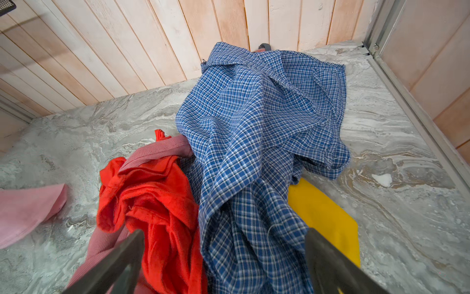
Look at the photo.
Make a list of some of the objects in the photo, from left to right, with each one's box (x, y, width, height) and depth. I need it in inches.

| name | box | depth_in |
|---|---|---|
| light pink cloth | [68, 130, 125, 164] | 7.6 |
| red cloth | [97, 156, 110, 138] | 6.7 |
| pink ribbed garment | [119, 135, 74, 39] | 9.9 |
| blue plaid shirt | [176, 43, 174, 251] | 6.4 |
| yellow cloth | [288, 178, 72, 89] | 7.1 |

